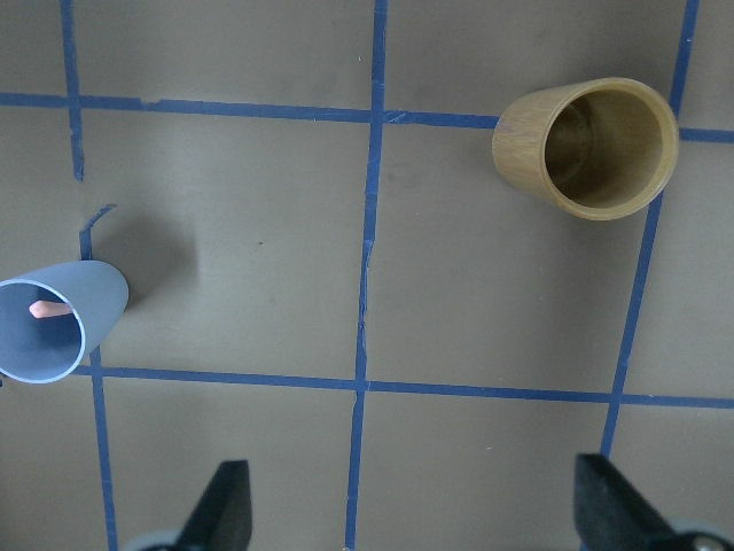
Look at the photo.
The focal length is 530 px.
the spot at <30, 160> observed depth ... 444 mm
nearer to lens (the spot at <34, 411> / the spot at <598, 162>) ... the spot at <598, 162>
farther item, the spot at <315, 496> vs the spot at <84, 175> ... the spot at <315, 496>
Euclidean distance the spot at <315, 496> to the spot at <30, 160> ... 401 mm
Distance (the spot at <535, 311>, the spot at <115, 390>) ... 395 mm
